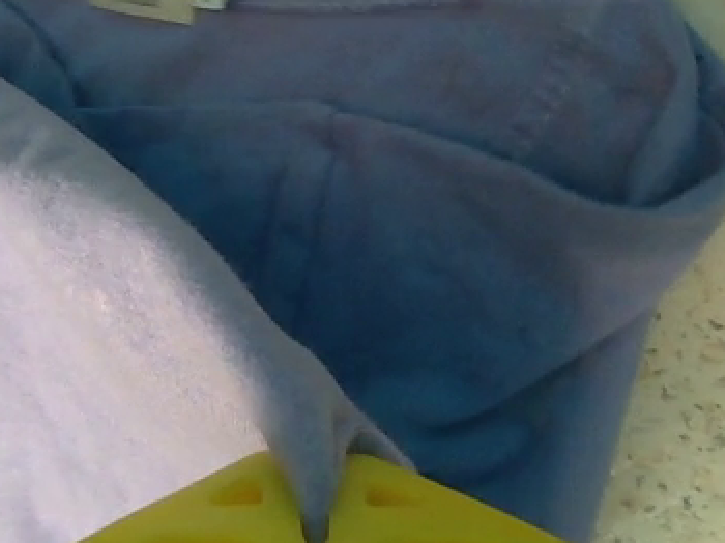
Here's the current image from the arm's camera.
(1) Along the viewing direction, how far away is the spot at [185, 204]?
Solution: 0.193 m
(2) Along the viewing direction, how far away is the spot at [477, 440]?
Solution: 0.164 m
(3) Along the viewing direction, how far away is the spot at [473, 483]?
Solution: 0.165 m
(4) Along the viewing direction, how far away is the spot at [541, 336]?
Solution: 0.157 m
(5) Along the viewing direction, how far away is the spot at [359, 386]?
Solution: 0.174 m
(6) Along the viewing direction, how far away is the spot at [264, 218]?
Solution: 0.184 m
